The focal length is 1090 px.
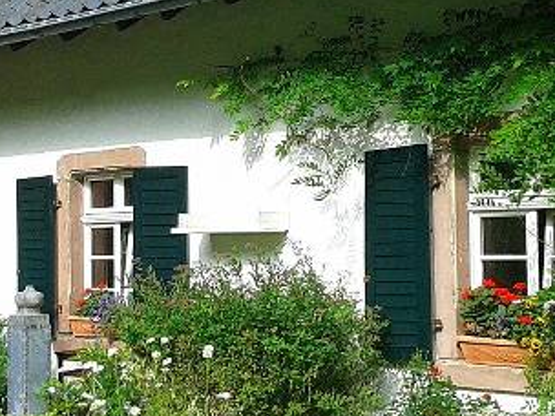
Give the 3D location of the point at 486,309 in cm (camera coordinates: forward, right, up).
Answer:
(656, 123, -60)

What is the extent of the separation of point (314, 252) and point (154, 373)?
1501 mm

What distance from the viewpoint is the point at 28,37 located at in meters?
8.16

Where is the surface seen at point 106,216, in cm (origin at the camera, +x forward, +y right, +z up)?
(887, -141, -7)

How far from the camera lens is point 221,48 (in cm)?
789

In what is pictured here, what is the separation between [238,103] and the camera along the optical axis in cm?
760

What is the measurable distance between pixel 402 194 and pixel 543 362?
132 cm

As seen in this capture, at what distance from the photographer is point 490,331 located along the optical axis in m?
6.55

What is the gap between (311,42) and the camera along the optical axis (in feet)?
24.4

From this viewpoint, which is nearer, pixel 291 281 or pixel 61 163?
pixel 291 281

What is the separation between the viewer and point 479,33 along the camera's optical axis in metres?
6.48

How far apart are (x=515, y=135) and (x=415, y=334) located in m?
1.48

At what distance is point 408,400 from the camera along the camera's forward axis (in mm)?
6661

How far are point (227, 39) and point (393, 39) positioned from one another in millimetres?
1399

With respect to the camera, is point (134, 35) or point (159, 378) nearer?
point (159, 378)

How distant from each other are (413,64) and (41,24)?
295cm

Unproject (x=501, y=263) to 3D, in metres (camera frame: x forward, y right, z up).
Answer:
(6.68, 1.33, -0.34)

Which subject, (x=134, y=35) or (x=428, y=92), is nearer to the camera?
(x=428, y=92)

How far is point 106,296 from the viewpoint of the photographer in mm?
8521

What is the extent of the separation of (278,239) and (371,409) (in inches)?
55.7

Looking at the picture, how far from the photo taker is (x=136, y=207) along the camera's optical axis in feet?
27.4
